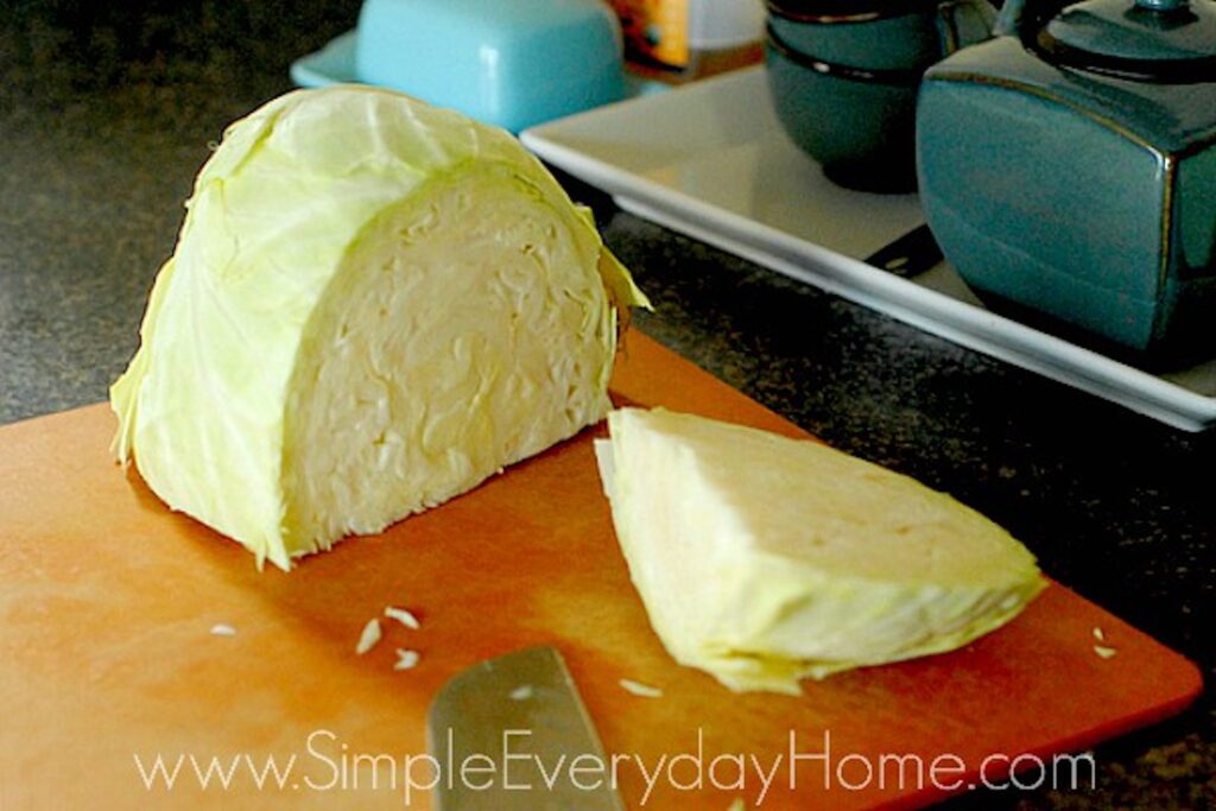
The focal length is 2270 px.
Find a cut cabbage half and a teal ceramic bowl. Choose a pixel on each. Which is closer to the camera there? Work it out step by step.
Cut cabbage half: pixel (362, 323), depth ≈ 69.6 cm
Teal ceramic bowl: pixel (848, 118), depth ≈ 88.5 cm
Comparison: 69.6 < 88.5
Closer: cut cabbage half
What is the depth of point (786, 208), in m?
0.912
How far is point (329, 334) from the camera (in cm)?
68.8
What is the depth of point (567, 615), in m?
0.680
